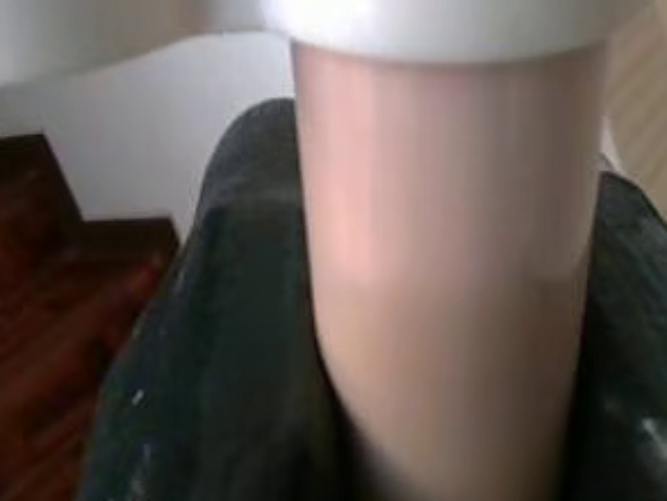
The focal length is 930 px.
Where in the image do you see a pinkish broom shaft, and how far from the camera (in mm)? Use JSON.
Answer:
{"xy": [447, 306], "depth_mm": 55}

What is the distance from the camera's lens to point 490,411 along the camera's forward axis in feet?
0.191

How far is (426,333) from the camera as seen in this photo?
0.055m

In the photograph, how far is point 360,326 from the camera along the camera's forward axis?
0.186 ft

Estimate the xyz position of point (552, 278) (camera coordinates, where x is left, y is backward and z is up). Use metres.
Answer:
(-0.013, -0.056, -0.002)

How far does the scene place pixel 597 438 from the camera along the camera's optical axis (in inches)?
2.44

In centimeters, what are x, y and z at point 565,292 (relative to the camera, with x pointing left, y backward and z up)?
(-1.4, -5.8, -0.3)

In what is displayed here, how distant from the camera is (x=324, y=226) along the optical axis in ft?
0.185

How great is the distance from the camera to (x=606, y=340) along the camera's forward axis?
0.063 m

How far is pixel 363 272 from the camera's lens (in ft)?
0.182

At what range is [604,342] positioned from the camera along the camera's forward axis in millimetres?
63
